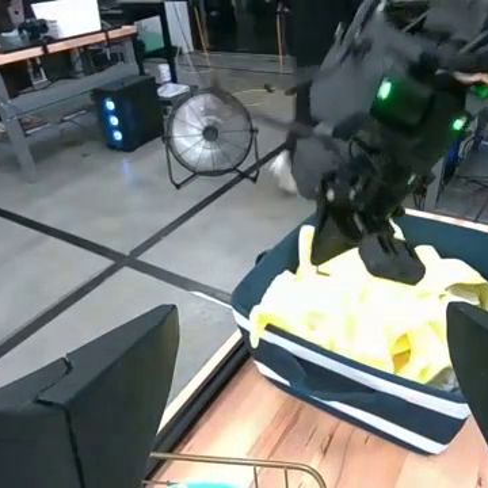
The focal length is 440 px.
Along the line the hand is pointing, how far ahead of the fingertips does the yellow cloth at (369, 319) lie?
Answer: 33.1cm or so.
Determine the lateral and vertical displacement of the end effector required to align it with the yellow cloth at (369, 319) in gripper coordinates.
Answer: The gripper should go 8.9cm right and 18.1cm down.
